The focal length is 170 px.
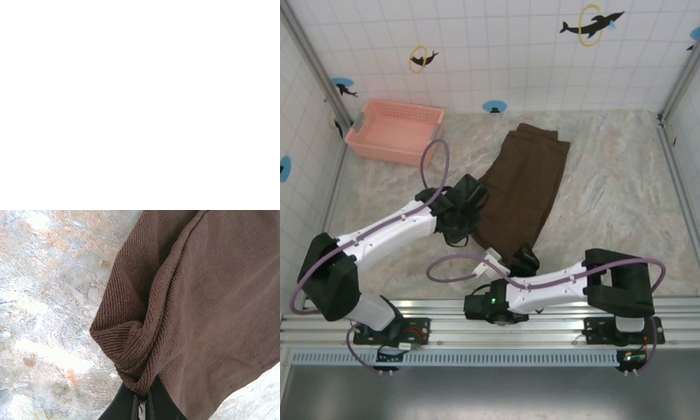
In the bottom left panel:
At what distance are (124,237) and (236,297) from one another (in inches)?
5.49

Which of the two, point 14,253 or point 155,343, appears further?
point 14,253

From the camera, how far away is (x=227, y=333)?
21.0 centimetres

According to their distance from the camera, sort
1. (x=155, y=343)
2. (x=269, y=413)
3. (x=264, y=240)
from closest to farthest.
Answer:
(x=155, y=343)
(x=264, y=240)
(x=269, y=413)

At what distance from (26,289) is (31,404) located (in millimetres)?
120

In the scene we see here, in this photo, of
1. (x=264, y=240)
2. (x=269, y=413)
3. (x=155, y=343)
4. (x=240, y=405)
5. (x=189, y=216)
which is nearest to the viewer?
(x=155, y=343)

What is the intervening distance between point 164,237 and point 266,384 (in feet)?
0.93

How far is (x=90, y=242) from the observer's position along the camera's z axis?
16.0cm

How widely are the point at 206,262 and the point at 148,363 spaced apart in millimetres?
135

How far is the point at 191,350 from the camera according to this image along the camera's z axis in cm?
19.3

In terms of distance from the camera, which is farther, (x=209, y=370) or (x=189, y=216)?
(x=209, y=370)

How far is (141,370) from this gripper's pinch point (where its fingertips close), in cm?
1.1

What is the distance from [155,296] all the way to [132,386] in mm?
57

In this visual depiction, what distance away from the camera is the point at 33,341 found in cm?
16.6

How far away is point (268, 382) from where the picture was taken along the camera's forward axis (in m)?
0.28

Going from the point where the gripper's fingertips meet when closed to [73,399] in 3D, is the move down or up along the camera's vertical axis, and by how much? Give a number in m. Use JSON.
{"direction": "down", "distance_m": 0.060}

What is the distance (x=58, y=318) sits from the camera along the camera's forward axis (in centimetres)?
16.8

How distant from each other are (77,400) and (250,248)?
0.838 feet

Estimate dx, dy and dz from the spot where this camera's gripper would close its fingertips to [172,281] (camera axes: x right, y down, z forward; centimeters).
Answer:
(2.2, -5.9, 2.8)

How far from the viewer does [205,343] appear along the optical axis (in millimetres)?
200

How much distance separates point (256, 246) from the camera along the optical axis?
186mm

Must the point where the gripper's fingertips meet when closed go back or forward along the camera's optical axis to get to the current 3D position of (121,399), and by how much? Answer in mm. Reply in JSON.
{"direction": "back", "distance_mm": 32}

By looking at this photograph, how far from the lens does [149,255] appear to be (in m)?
0.14

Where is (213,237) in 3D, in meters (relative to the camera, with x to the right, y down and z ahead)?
(0.074, -0.080, 0.170)

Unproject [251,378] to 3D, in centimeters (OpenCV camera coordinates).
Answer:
(15.4, 8.5, 23.3)

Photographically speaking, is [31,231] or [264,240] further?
[264,240]

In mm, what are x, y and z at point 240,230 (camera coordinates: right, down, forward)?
(106, -90, 179)
